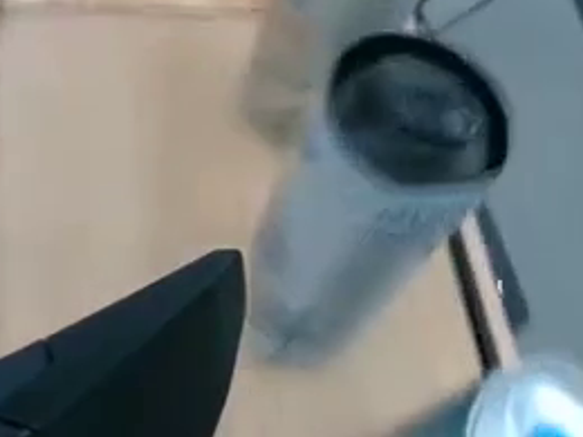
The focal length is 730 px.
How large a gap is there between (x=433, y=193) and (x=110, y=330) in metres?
0.12

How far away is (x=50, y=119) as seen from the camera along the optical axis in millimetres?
349

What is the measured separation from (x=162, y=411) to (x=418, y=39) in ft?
0.50

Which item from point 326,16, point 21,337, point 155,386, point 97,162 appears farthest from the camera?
point 97,162

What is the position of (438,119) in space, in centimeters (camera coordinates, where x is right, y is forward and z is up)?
(4.1, 20.0, 2.8)

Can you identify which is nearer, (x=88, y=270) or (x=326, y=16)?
(x=326, y=16)

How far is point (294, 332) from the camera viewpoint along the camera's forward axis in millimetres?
276

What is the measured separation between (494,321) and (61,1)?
0.980 feet

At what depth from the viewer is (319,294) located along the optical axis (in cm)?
23.6

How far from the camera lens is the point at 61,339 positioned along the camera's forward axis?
0.08 meters

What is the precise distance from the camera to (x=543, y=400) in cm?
19.5

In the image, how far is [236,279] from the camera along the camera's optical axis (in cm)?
10.4

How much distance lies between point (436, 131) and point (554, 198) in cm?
135.3

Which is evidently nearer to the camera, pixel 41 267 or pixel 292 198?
pixel 292 198

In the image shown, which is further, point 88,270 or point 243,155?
point 243,155

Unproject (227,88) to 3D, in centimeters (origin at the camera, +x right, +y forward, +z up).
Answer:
(-3.1, 37.4, 6.6)

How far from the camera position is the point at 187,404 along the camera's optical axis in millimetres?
91

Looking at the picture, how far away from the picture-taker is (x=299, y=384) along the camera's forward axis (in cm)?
31.9

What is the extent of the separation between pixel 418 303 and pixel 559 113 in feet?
4.46

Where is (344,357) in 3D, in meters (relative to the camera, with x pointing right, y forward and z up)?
(0.024, 0.328, -0.061)

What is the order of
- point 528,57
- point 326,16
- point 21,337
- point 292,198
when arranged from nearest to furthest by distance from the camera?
point 292,198 → point 326,16 → point 21,337 → point 528,57

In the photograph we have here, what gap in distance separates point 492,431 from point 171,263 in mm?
179

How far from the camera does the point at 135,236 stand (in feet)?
1.09
